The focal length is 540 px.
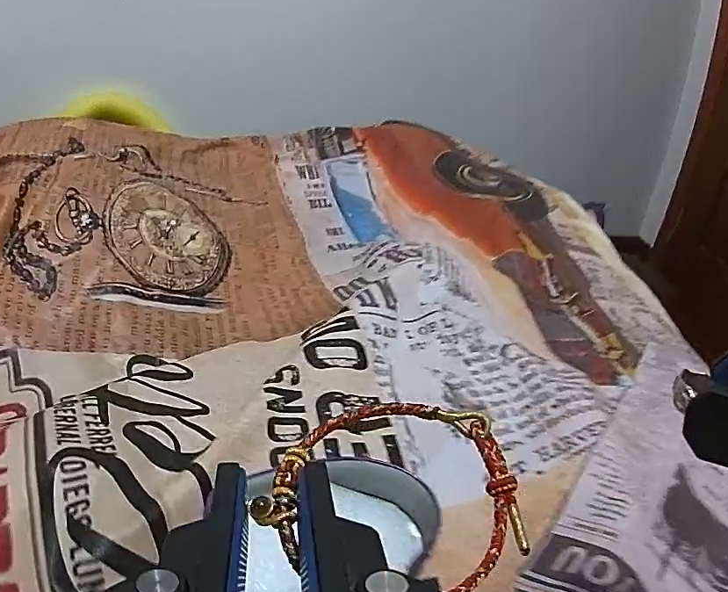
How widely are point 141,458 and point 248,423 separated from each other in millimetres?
58

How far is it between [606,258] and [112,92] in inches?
43.85

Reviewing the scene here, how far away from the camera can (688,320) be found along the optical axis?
1.888m

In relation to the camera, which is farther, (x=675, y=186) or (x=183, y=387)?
(x=675, y=186)

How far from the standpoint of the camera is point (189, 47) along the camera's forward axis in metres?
1.152

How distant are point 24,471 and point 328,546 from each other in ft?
0.635

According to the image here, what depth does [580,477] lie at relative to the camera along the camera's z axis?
25.5 centimetres

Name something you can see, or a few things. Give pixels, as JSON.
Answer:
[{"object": "red-and-gold cord bracelet", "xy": [397, 415]}, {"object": "heart-shaped box", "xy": [376, 512]}]

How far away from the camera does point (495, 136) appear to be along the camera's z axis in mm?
1632

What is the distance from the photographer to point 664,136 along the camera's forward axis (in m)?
1.908

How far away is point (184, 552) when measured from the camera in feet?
0.275

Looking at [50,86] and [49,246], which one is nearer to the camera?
[49,246]

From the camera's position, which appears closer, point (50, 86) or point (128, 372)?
point (128, 372)

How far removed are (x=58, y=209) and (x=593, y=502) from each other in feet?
1.503

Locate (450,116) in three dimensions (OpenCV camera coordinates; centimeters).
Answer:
(26.9, -53.2, 153.6)

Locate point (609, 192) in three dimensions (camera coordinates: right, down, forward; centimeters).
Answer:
(98.1, -41.8, 196.7)

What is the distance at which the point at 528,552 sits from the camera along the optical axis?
0.225 meters

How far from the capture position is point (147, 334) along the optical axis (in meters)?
0.405
